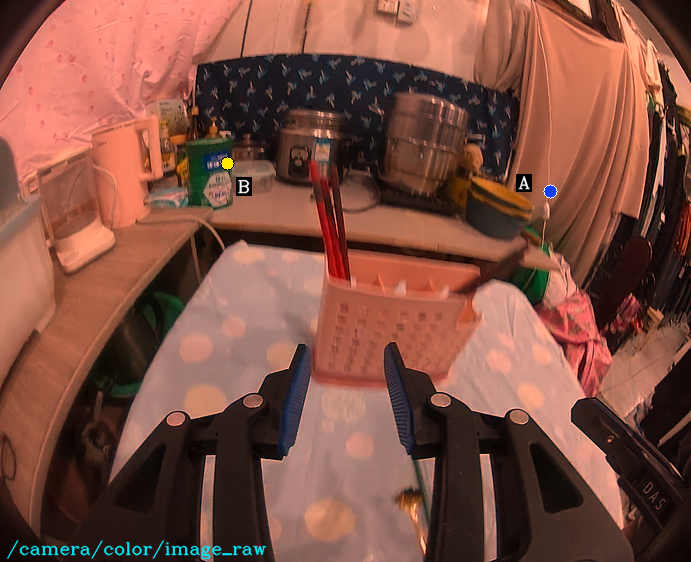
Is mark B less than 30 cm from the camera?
no
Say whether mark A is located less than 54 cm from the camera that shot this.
no
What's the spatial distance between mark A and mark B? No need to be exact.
132 cm
